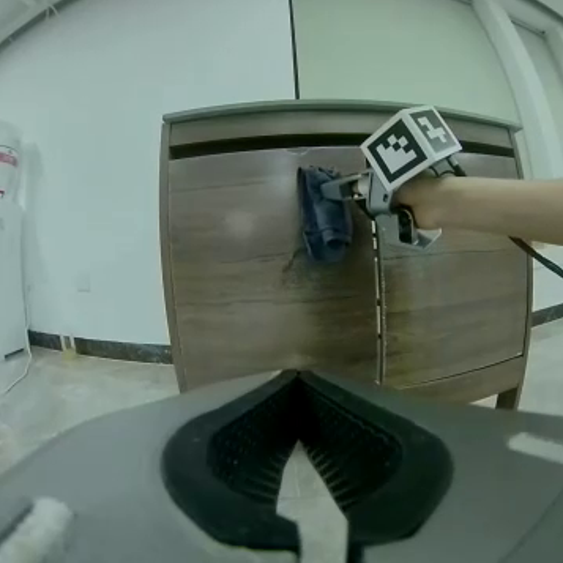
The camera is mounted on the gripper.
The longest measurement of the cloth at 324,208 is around 150 mm.
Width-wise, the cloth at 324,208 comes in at 79 mm.
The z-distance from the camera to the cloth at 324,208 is 369 mm.
